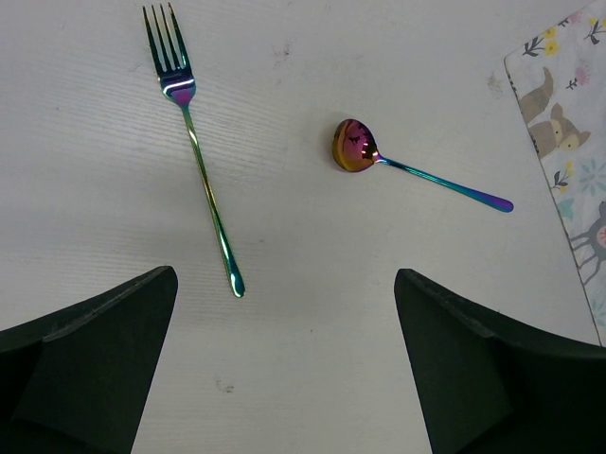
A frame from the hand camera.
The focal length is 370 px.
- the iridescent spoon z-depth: 27.7 cm.
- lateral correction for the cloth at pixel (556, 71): Right.
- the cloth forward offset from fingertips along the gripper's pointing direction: 25.6 cm.
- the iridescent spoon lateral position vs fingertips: 4.6 cm to the right.
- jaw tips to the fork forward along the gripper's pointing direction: 15.9 cm.
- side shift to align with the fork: 7.9 cm to the left.
